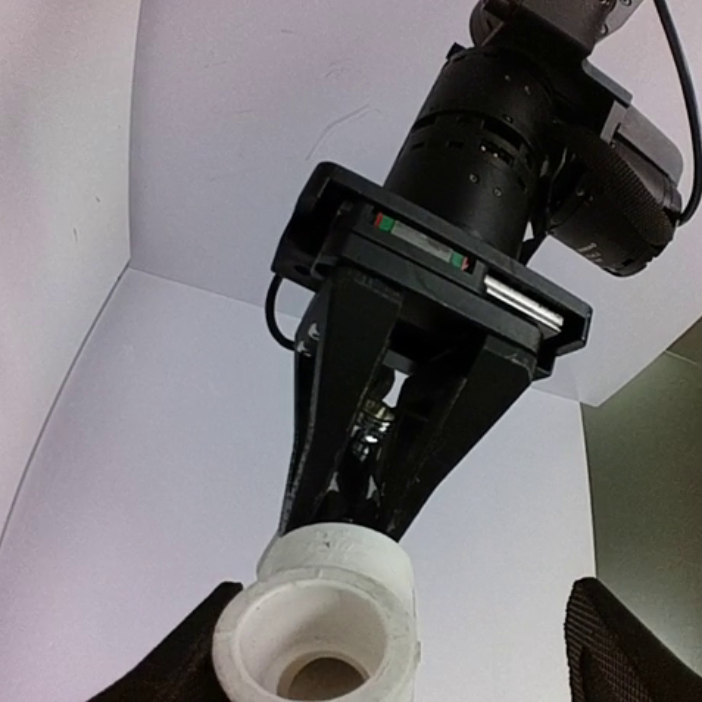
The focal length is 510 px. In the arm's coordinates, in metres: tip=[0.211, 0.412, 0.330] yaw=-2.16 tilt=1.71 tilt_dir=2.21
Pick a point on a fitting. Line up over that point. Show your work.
Fitting: pixel (325, 629)
Going straight down, the gripper lands at: (350, 595)
Error right in the image ≈ -0.003 m
Error up in the image ≈ 0.008 m (measured parallel to the ground, though from here the point appears below the landing spot)
Image right, in the arm's axes = (cos(yaw), sin(yaw)) = (cos(-2.16), sin(-2.16)) = (-0.556, -0.831)
Image up, in the arm's axes = (-sin(yaw), cos(yaw)) = (0.831, -0.556)
Move = error right * image right + error up * image up = -0.003 * (-0.556, -0.831) + 0.008 * (0.831, -0.556) = (0.008, -0.002) m
Target = tip + move = (0.211, 0.412) + (0.008, -0.002) = (0.219, 0.410) m
Length of the move = sqrt(0.008^2 + (-0.002)^2) = 0.008 m
Lined up to begin with (within 0.02 m)? 0.008 < 0.02, so yes
